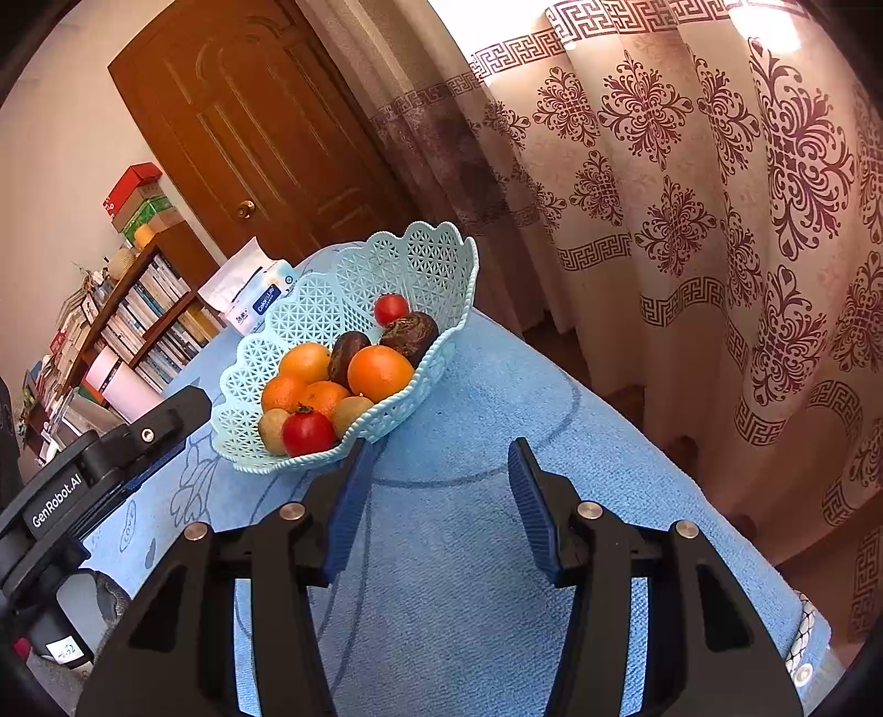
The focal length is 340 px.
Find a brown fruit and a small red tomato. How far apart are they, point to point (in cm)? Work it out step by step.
Brown fruit: at (351, 342), depth: about 21.7 cm
Small red tomato: at (391, 307), depth: about 25.0 cm
Gap in the image plane: about 3.5 cm
Depth gap = 25.0 - 21.7 = 3.3 cm
Total distance = sqrt(gap in the image plane^2 + depth gap^2) = sqrt(3.5^2 + 3.3^2) = 4.8 cm
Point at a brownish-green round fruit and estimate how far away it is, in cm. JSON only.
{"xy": [271, 422], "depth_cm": 18.1}
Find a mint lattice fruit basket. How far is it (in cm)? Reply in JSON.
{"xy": [430, 265], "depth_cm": 25.1}
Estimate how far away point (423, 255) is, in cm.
25.9
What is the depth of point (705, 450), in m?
0.490
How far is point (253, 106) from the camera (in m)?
0.855
